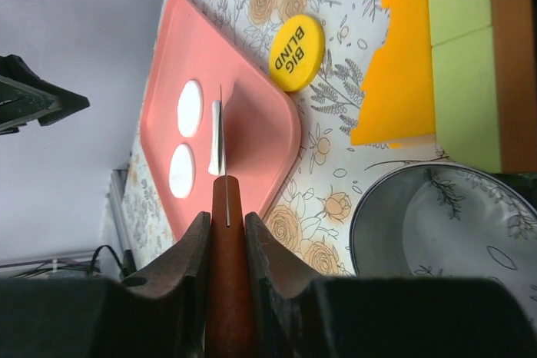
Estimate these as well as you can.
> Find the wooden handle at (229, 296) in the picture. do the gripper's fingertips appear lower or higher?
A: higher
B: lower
A
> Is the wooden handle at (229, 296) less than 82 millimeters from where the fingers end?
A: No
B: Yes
B
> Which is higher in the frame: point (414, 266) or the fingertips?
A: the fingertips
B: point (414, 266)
A
